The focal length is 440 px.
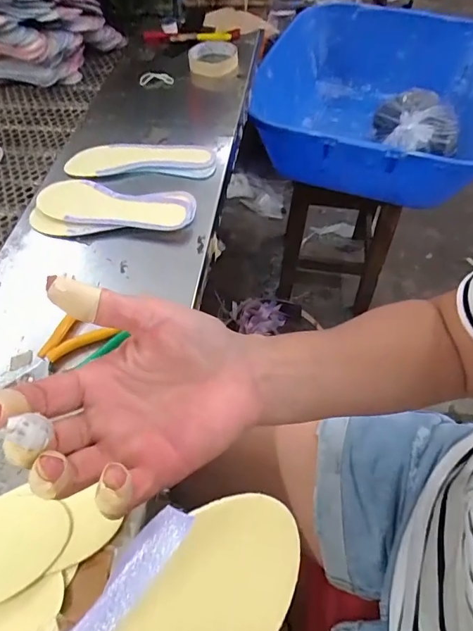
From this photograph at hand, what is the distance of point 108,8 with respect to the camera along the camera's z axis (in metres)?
0.808

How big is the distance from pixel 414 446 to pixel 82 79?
76.5 cm

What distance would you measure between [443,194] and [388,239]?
246 mm

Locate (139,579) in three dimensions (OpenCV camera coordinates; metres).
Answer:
(-0.035, 0.095, 0.158)

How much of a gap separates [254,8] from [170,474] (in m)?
0.917

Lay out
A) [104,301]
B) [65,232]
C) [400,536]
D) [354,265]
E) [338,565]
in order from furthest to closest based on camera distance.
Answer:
[354,265] → [65,232] → [338,565] → [400,536] → [104,301]

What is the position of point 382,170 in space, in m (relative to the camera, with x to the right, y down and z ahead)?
(0.257, -0.256, 0.783)

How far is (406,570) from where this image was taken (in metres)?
0.369

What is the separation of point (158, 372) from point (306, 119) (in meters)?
0.996

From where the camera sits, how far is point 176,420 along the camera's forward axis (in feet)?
0.721

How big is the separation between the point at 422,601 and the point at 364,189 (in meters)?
0.695

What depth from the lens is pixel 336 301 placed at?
1.335 m

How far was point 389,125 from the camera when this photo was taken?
919 mm

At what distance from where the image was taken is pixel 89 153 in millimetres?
574

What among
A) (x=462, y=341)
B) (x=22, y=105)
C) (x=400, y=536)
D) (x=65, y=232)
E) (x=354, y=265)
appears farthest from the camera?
(x=354, y=265)

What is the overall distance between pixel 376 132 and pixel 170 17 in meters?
0.460

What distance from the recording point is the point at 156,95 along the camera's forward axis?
680 millimetres

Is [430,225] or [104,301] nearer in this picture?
[104,301]

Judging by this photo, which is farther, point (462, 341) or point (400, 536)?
point (400, 536)

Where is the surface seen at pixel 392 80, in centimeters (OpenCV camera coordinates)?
(37.6, -56.8, 107.5)

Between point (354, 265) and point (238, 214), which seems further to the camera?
point (238, 214)

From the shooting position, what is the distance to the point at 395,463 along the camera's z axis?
0.435 m

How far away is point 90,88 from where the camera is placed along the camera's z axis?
2.407 ft
